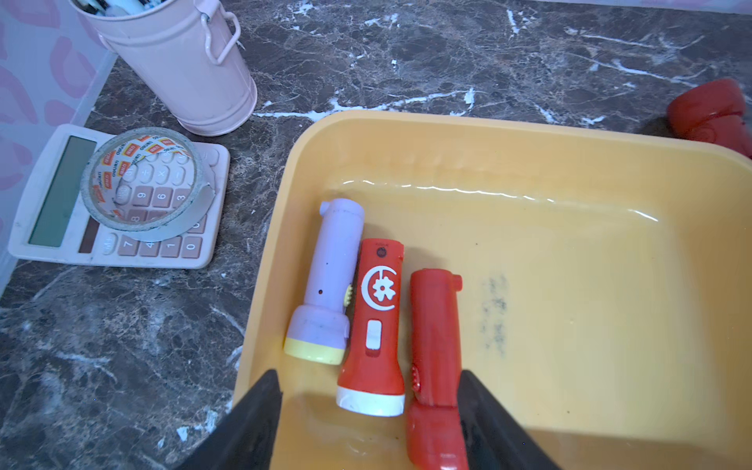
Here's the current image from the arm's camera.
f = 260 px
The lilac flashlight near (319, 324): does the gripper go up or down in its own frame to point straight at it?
Down.
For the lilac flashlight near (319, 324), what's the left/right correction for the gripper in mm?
34 millimetres to the left.
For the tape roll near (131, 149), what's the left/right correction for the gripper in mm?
212 millimetres to the left.
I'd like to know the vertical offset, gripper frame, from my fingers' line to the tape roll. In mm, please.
45 millimetres up.
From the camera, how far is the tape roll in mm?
236 millimetres.
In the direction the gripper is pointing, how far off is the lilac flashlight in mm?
75 millimetres.
